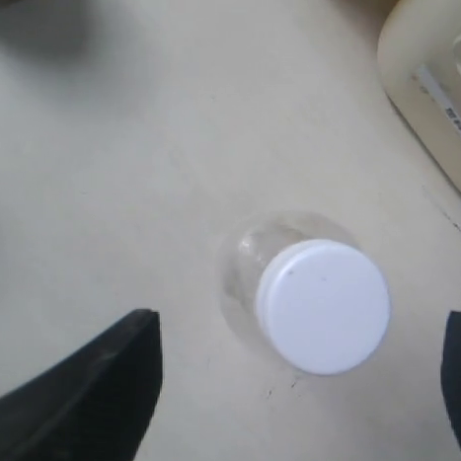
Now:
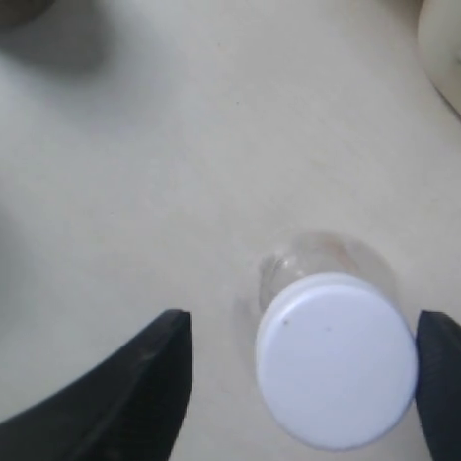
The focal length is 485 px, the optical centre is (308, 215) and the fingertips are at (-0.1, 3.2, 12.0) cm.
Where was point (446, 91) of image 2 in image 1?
[398, 101]
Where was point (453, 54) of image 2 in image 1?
[409, 71]
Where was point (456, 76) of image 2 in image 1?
[410, 90]
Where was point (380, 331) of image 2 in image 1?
[363, 280]
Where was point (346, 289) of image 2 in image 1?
[338, 247]
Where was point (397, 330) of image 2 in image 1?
[376, 280]
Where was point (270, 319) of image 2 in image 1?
[277, 272]
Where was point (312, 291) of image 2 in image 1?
[310, 249]
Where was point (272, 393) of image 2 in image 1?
[279, 332]
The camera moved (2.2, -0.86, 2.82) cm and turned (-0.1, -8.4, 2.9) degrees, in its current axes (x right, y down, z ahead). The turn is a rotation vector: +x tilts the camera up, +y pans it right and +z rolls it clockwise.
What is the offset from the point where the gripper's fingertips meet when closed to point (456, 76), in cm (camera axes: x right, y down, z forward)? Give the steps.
Same point in image 1: (410, 90)
Lens distortion: small
Without the rotation = (410, 90) rotated by (0.1, 8.4, -2.9) degrees = (480, 77)
Disparity in x = 480 - 456 = 24 px
Pixels from centre = 480 - 308 = 172 px
Depth = (focal length × move right - pixels from centre × move ahead) / disparity = (485 × 2.2 - 172 × 2.82) / 24 = (1067 - 485.04) / 24 = 581.96 / 24 = 24.2 cm
Right of the camera = (x - centre x) × depth / focal length = (456 - 308) × 24.2 / 485 = 7.4 cm
Down from the camera = (y - centre y) × depth / focal length = (76 - 215) × 24.2 / 485 = -6.9 cm
From the fingertips = (right, down, depth) - fingertips = (7.4, -6.9, 24.2) - (-0.1, 3.2, 12.0) = (7.5, -10.1, 12.2) cm
Between the fingers? no
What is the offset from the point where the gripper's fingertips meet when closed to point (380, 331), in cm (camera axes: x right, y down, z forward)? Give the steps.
Same point in image 1: (363, 280)
Lens distortion: small
Without the rotation = (363, 280) rotated by (0.1, 8.4, -2.9) degrees = (440, 276)
Disparity in x = 440 - 380 = 60 px
Pixels from centre = 440 - 308 = 132 px
Depth = (focal length × move right - pixels from centre × move ahead) / disparity = (485 × 2.2 - 132 × 2.82) / 60 = (1067 - 372.24) / 60 = 694.76 / 60 = 11.6 cm
Right of the camera = (x - centre x) × depth / focal length = (380 - 308) × 11.6 / 485 = 1.7 cm
Down from the camera = (y - centre y) × depth / focal length = (331 - 215) × 11.6 / 485 = 2.8 cm
From the fingertips = (right, down, depth) - fingertips = (1.7, 2.8, 11.6) - (-0.1, 3.2, 12.0) = (1.8, -0.4, -0.4) cm
Between the fingers? yes
